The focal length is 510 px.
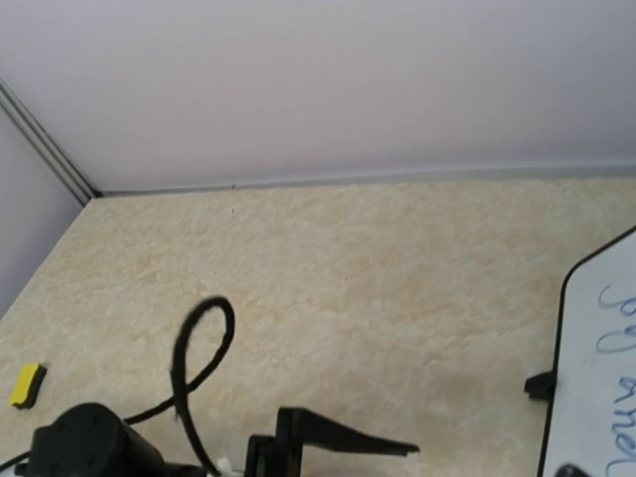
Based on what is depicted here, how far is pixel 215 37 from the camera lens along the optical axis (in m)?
0.650

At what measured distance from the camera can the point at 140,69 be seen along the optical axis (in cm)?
73.9

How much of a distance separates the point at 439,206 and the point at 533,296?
0.183 metres

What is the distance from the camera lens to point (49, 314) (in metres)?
0.799

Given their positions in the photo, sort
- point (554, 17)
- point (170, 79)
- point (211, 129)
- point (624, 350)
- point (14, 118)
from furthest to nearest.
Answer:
point (14, 118) → point (211, 129) → point (170, 79) → point (554, 17) → point (624, 350)

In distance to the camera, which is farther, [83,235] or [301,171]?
[83,235]

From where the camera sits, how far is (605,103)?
0.526 meters

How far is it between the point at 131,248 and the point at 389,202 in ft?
1.460

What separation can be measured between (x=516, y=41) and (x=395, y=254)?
0.282 meters

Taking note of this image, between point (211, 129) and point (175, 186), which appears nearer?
point (211, 129)

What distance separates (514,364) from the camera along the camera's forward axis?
451 millimetres

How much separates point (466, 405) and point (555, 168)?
1.114 feet

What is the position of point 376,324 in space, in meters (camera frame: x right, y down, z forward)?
(0.068, 0.093, 0.545)

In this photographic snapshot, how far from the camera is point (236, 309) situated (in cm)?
64.1

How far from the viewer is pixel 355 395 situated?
493mm

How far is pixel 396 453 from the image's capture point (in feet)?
0.994

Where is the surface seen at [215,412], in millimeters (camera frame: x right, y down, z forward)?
(-108, 193, 540)

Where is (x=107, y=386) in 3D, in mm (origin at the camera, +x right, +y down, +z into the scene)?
(-272, 195, 630)

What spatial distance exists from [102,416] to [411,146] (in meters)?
0.530

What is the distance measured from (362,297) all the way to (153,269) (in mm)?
360

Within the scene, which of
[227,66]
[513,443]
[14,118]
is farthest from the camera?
[14,118]

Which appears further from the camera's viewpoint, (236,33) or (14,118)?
(14,118)

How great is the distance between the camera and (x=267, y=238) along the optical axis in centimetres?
71.3
